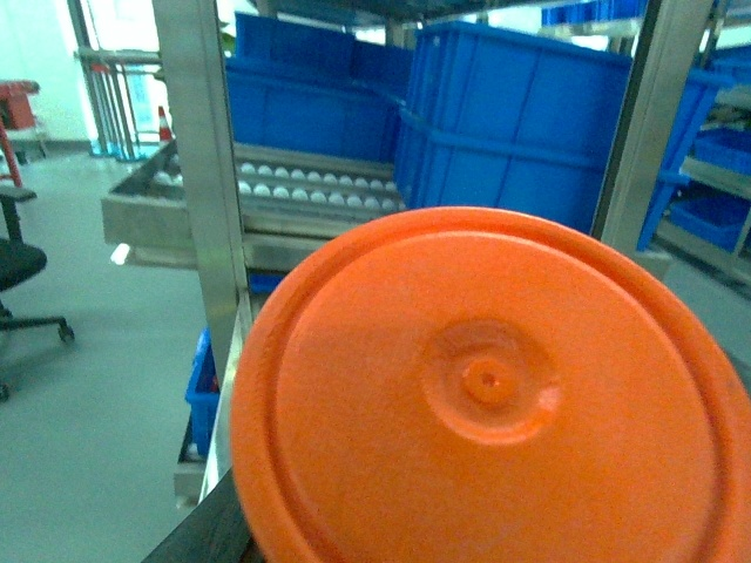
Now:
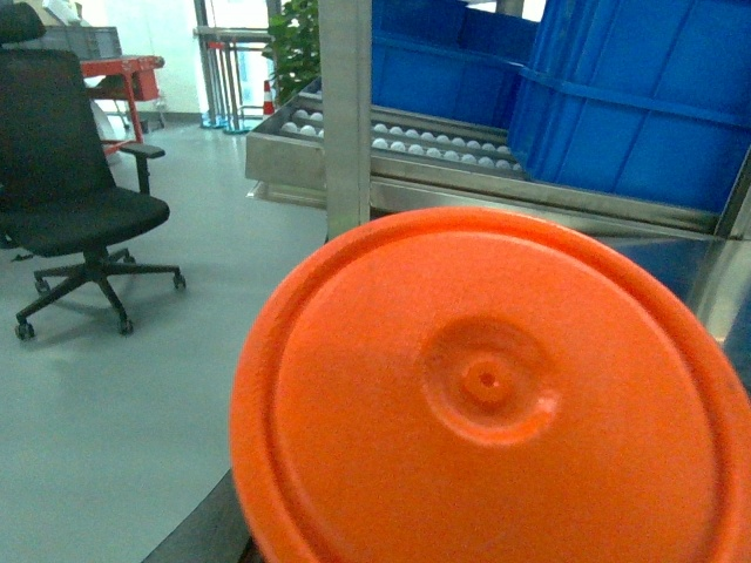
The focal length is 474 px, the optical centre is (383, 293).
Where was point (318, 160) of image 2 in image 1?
[185, 220]
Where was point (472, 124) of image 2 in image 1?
[360, 160]
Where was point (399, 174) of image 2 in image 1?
[275, 228]
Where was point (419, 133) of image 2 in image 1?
[305, 173]
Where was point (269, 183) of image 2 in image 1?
[135, 246]
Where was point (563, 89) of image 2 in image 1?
[433, 137]
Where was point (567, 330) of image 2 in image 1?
moved
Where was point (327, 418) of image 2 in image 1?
moved
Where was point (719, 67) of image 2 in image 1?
[569, 116]
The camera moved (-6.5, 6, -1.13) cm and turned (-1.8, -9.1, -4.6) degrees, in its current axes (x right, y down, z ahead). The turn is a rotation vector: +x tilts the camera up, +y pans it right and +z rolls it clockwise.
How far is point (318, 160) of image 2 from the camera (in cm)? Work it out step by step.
Same point in image 1: (185, 220)
Lens distortion: small
Without the rotation = (185, 220) rotated by (1.8, 9.1, 4.6) degrees = (274, 197)
Shift in x = 274 - 318 = -44 px
Pixels from centre = 274 - 383 = -109 px
Depth = (focal length * move right - pixels from centre * move ahead) / shift = (474 * (-6.5) - (-109) * (-1.13)) / (-44) = (-3081 - 123.17) / (-44) = -3204.17 / (-44) = 72.8 cm
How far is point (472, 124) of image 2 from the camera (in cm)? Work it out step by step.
Same point in image 1: (360, 160)
Lens distortion: small
Without the rotation = (360, 160) rotated by (1.8, 9.1, 4.6) degrees = (447, 144)
Shift in x = 447 - 472 = -25 px
Pixels from centre = 447 - 383 = 64 px
Depth = (focal length * move right - pixels from centre * move ahead) / shift = (474 * (-6.5) - 64 * (-1.13)) / (-25) = (-3081 - (-72.32)) / (-25) = -3008.68 / (-25) = 120.3 cm
